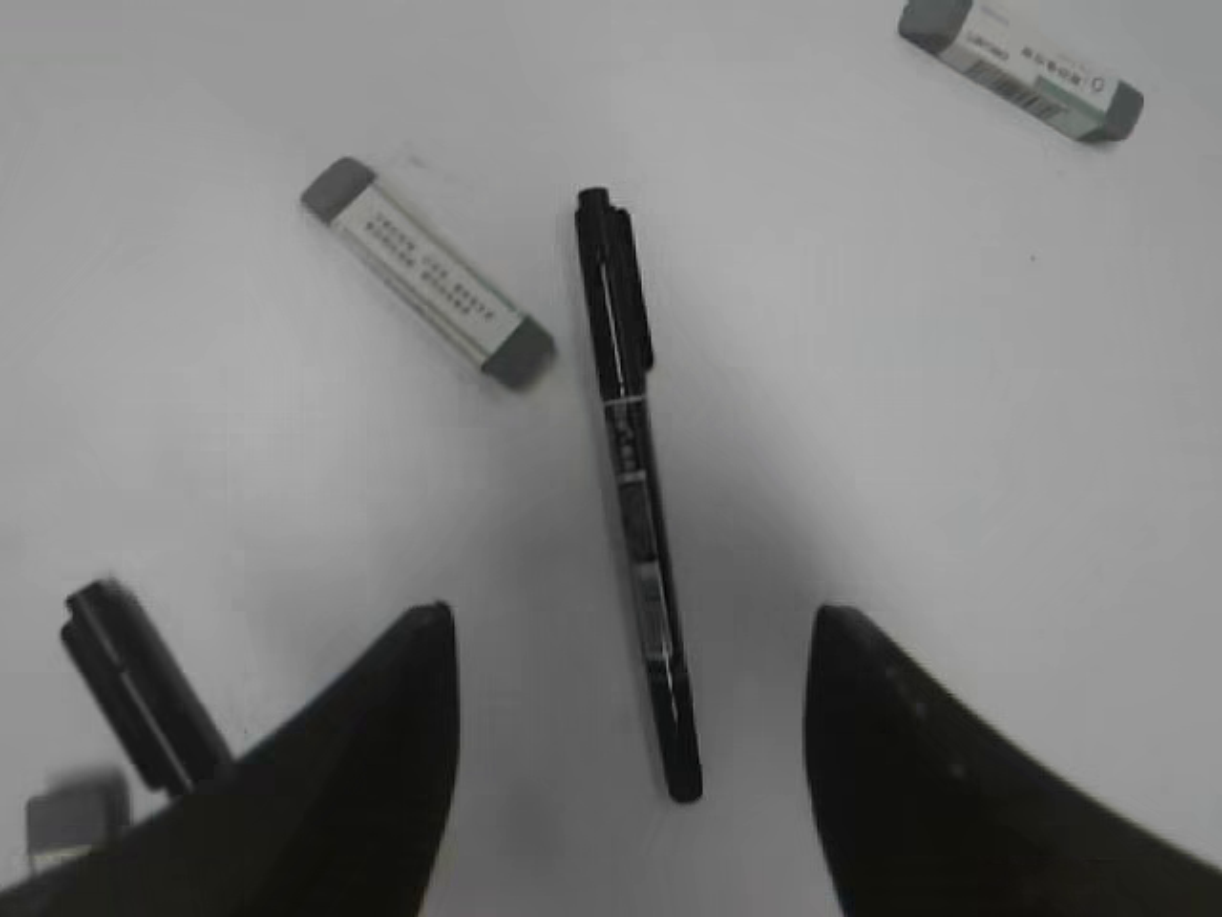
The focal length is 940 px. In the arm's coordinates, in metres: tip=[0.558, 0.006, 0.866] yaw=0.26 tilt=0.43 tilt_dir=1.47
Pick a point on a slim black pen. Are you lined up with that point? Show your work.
Slim black pen: at (636, 488)
Where the gripper would land: (557, 595)
Offset right in the picture ≈ 0.017 m
Offset up in the picture ≈ 0.024 m
Picture right, in the arm's axes = (cos(yaw), sin(yaw)) = (cos(0.26), sin(0.26)) = (0.966, 0.257)
Picture up, in the arm's axes = (-sin(yaw), cos(yaw)) = (-0.257, 0.966)
Move = offset right × picture right + offset up × picture up = 0.017 × (0.966, 0.257) + 0.024 × (-0.257, 0.966) = (0.010, 0.028) m
Goal = tip + move = (0.558, 0.006) + (0.010, 0.028) = (0.568, 0.034) m
Length of the move = √(0.010² + 0.028²) = 0.030 m
Lined up (within 0.02 m)? 0.030 ≥ 0.02, so no
